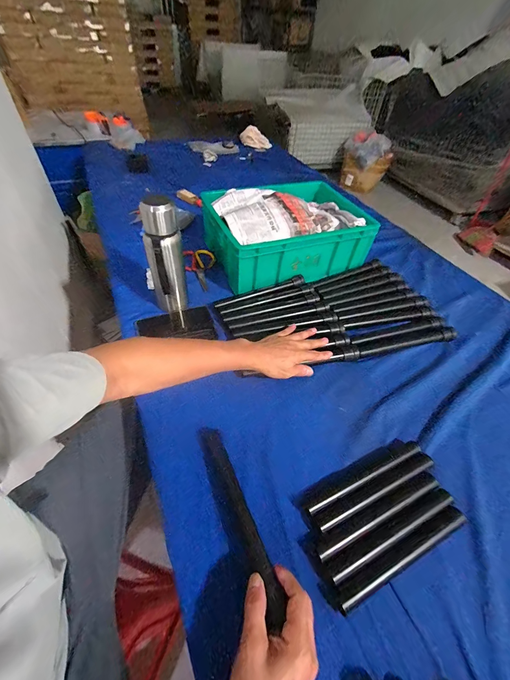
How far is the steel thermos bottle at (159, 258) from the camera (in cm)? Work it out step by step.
Opposite edges: (155, 194), (172, 314)
Actual size: about 25.2 cm
Size in the image = sqrt((172 - 155)^2 + (314 - 194)^2) = 121 px
Focal length: about 280 px
Depth = focal length * actual size / size in the image = 280 * 25.2 / 121 = 58.3 cm
